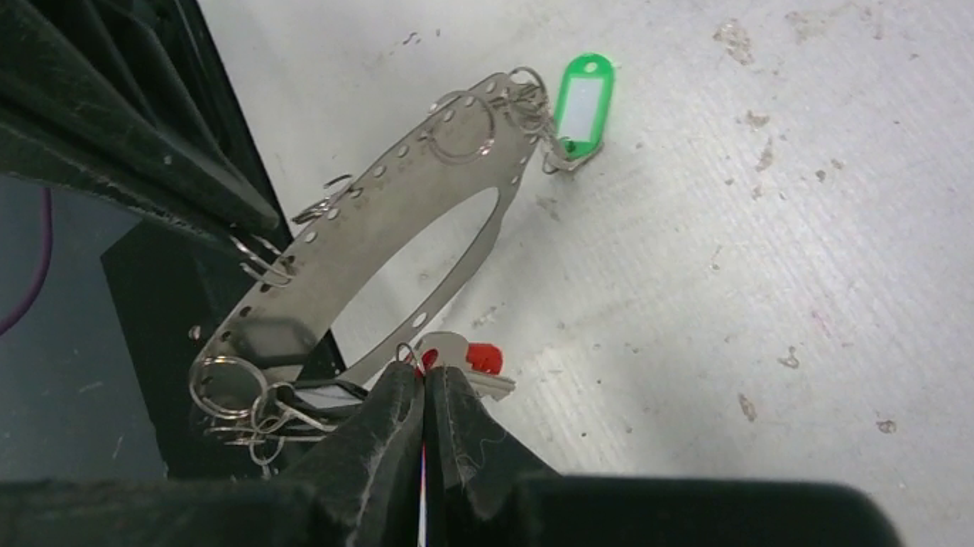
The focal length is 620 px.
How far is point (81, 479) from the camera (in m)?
0.40
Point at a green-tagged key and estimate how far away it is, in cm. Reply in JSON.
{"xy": [584, 98], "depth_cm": 27.3}
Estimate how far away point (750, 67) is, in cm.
24.7
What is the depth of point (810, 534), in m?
0.03
